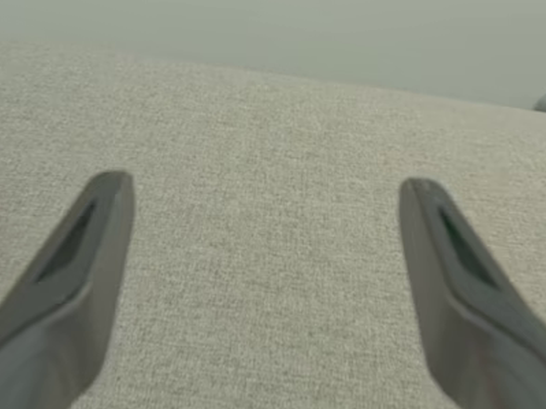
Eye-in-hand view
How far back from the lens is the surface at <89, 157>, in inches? 12.0 in
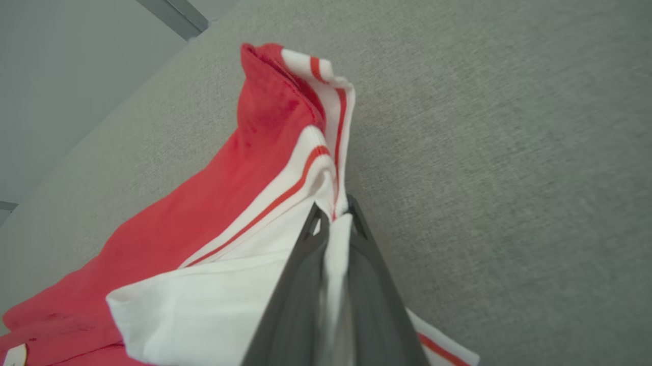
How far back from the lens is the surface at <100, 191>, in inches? 7.6 in
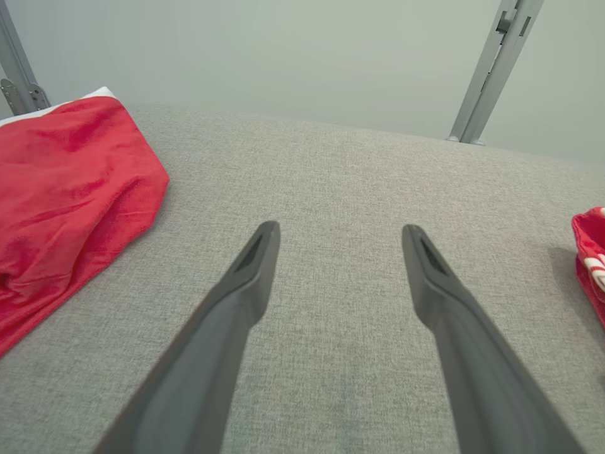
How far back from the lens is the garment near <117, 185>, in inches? 8.2 in
